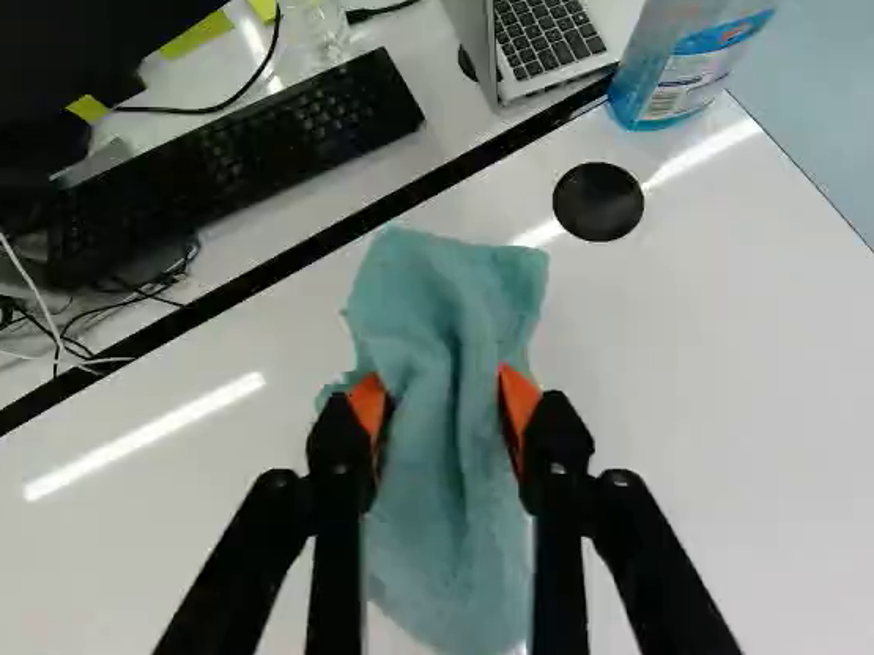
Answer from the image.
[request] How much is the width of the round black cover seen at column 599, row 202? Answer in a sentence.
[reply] The real-world width of the round black cover seen at column 599, row 202 is close to 3.6 inches.
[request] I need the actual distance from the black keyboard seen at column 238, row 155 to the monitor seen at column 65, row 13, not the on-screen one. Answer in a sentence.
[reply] The black keyboard seen at column 238, row 155 and the monitor seen at column 65, row 13 are 6.6 inches apart.
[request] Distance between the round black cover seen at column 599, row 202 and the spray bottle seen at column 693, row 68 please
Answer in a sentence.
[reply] A straight line from the round black cover seen at column 599, row 202 to the spray bottle seen at column 693, row 68 would be 5.1 inches long.
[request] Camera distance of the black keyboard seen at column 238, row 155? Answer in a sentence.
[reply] Along the camera's viewing axis, the black keyboard seen at column 238, row 155 is 16.4 inches out.
